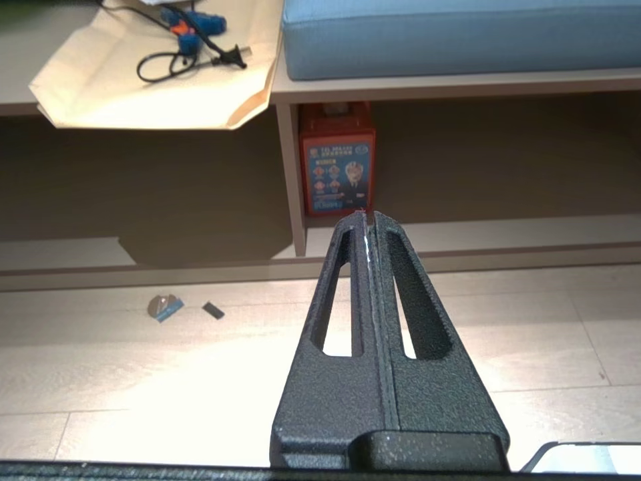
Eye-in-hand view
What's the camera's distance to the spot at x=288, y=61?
About 574 millimetres.
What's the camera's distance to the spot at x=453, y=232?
About 864 millimetres.
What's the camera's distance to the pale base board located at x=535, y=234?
About 852 millimetres.
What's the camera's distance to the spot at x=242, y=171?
About 992 millimetres.
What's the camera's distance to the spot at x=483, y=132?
About 1042 millimetres.
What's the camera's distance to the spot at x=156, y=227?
About 903 millimetres.
